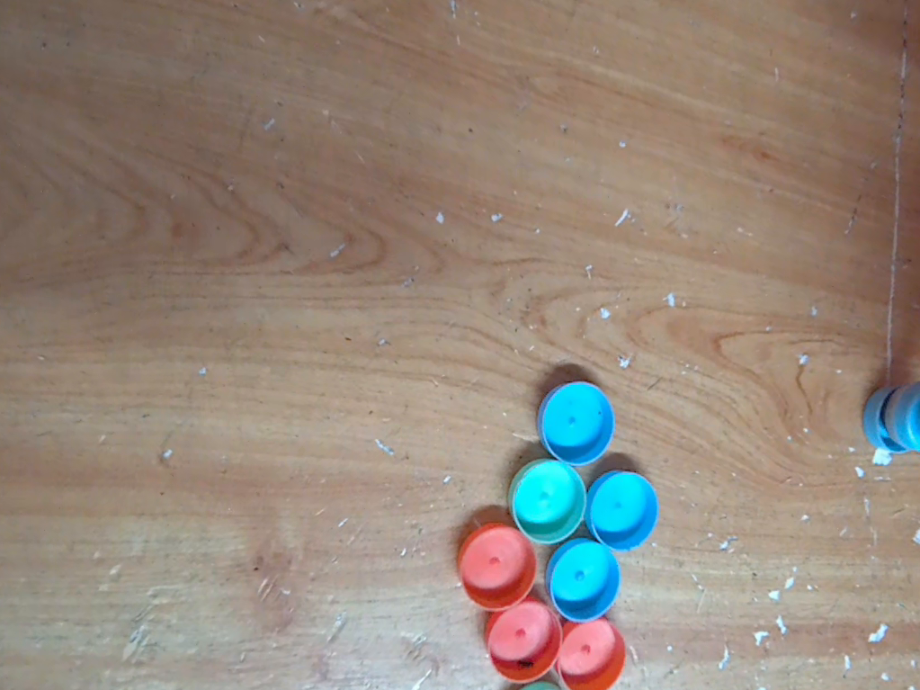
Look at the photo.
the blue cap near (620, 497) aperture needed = 27 millimetres
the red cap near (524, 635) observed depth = 212 millimetres
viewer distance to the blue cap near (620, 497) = 218 millimetres
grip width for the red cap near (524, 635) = 26 millimetres
